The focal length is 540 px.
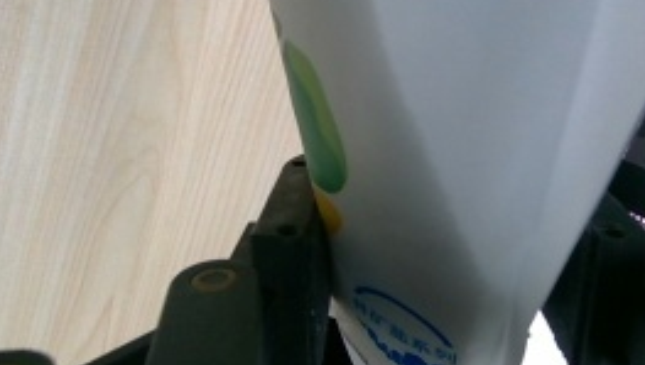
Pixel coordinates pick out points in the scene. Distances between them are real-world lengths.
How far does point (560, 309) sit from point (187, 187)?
23.2 cm

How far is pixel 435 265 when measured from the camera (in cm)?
7.4

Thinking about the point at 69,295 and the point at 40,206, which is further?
the point at 69,295

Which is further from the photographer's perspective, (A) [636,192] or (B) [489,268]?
(A) [636,192]

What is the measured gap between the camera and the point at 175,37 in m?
0.23

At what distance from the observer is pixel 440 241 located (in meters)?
0.07

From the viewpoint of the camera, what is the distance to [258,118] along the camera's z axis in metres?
0.32

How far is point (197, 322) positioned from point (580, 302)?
0.06 m

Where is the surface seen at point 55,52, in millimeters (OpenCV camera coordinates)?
(-90, -44, 189)

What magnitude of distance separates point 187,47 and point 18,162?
3.23 inches

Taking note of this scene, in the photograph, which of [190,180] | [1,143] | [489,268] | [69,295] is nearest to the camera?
[489,268]

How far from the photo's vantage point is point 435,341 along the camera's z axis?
3.29 inches

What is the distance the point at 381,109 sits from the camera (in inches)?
2.52

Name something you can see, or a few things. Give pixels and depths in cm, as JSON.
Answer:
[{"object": "bag", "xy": [452, 96], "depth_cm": 5.8}]

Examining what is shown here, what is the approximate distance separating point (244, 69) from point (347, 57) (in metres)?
0.23

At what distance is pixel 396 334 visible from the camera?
0.288 feet

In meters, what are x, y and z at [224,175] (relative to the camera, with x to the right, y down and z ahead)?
(-0.054, -0.005, 0.310)

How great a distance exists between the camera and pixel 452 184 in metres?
0.07
